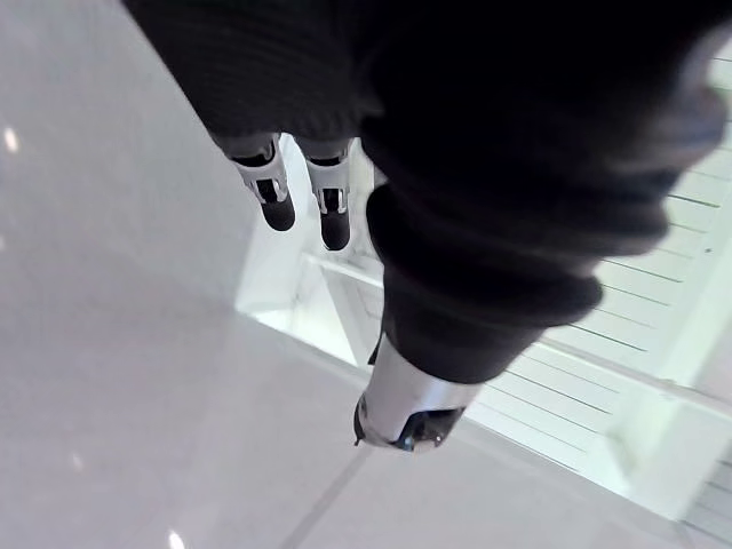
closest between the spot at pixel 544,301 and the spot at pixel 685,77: spot at pixel 685,77
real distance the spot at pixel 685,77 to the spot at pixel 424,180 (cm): 3.9
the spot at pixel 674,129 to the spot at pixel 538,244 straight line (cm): 2.5
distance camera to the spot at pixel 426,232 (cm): 7.3
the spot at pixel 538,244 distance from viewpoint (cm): 6.4
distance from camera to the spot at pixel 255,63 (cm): 6.6
